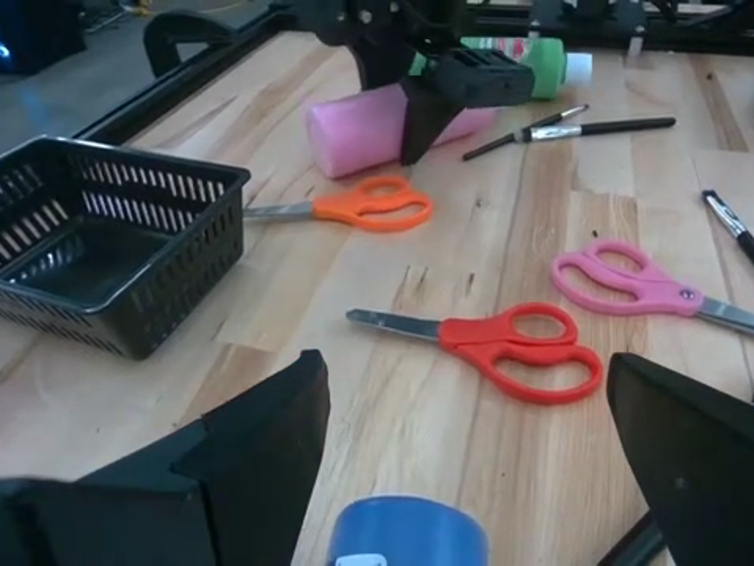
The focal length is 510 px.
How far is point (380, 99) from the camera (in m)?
0.348
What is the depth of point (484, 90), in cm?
27.8
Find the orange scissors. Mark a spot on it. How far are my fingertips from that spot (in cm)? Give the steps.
Where the fingertips would meet: pixel (479, 376), depth ≈ 11.0 cm
Orange scissors: pixel (354, 206), depth ≈ 33.0 cm
Forward = object depth − fingertip depth = 33.0 − 11.0 = 22.0 cm
Right of the fingertips ≈ -6.0 cm
Down from the fingertips ≈ -7.1 cm
Straight-line distance = √(forward² + right² + down²) = √(22.0² + (-6.0)² + (-7.1)²) = 23.9 cm
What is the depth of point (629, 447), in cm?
9.8
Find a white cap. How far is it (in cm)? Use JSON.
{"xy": [580, 60], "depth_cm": 42.2}
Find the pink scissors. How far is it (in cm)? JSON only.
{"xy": [665, 297], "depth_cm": 26.4}
